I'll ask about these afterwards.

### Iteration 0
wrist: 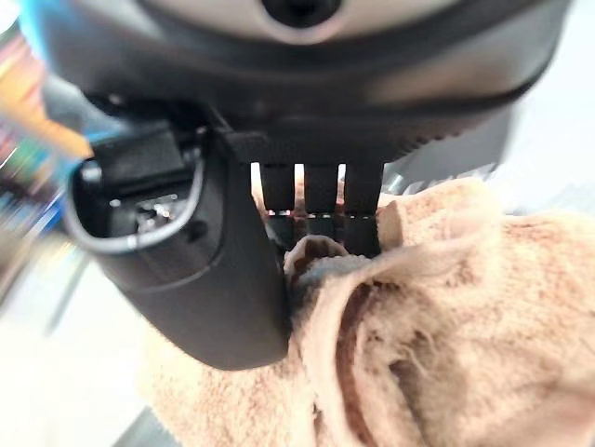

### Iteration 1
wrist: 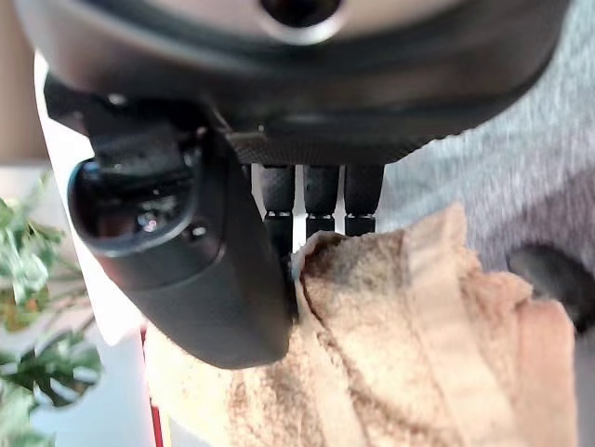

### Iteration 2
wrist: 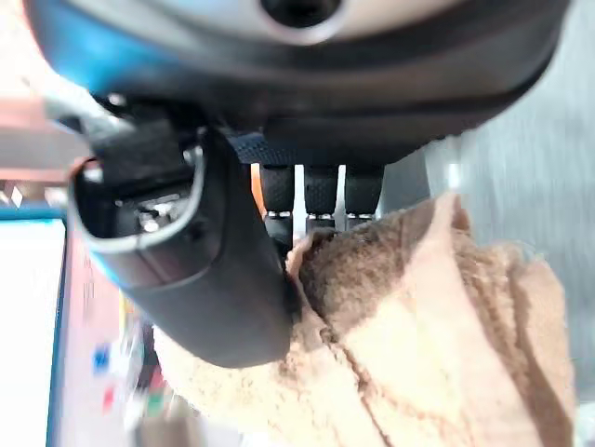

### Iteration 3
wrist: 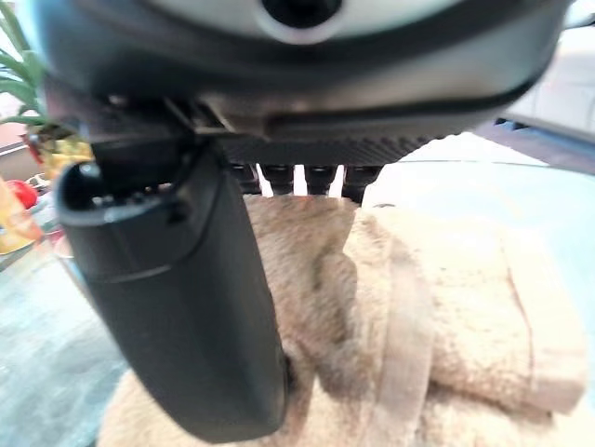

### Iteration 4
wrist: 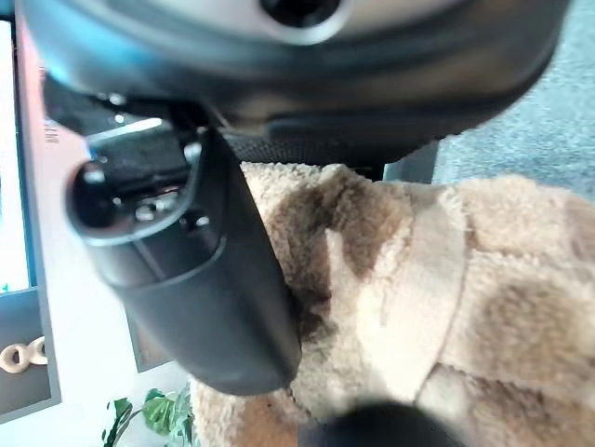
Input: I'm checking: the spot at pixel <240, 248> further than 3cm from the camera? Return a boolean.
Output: true
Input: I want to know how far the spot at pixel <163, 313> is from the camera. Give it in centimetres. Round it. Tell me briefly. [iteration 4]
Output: The spot at pixel <163, 313> sits about 7cm away.
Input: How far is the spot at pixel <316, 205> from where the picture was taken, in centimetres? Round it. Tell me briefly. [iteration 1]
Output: Its depth is about 13cm.
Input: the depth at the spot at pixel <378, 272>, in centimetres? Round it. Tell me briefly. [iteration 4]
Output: The camera is 8cm from the spot at pixel <378, 272>.
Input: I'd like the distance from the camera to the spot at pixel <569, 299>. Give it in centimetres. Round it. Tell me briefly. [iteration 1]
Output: 39cm or so.
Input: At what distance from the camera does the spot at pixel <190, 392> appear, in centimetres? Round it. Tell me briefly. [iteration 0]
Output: Somewhere near 10cm.
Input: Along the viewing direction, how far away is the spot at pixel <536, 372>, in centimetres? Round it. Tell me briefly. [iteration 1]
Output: Estimated at 9cm.
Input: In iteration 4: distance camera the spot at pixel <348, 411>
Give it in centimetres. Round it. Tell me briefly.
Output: About 9cm from the camera.
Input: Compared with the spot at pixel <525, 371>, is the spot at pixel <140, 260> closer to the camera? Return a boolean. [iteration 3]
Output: true
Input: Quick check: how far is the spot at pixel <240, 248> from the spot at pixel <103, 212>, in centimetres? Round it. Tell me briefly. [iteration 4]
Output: The distance is about 3cm.
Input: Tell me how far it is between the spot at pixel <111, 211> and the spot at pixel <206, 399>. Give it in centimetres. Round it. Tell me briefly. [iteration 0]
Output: roughly 8cm
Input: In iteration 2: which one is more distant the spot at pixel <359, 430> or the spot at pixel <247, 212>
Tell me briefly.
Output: I'd go with the spot at pixel <359, 430>.
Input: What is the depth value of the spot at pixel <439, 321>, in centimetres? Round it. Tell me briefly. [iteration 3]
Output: Its depth is about 11cm.
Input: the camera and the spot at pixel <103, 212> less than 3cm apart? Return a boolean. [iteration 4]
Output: false
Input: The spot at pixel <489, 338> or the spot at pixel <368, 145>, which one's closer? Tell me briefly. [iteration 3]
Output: It's the spot at pixel <368, 145>.
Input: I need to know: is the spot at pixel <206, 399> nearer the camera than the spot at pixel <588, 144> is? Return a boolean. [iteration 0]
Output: true
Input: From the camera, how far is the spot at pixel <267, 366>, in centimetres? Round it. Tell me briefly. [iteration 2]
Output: Estimated at 11cm.
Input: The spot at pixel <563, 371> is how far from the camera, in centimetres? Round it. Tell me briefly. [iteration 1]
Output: About 9cm from the camera.
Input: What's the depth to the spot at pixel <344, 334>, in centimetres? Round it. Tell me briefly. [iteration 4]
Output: That's 8cm.
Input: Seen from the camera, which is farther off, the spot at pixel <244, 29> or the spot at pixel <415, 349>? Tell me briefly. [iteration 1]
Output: It would be the spot at pixel <415, 349>.
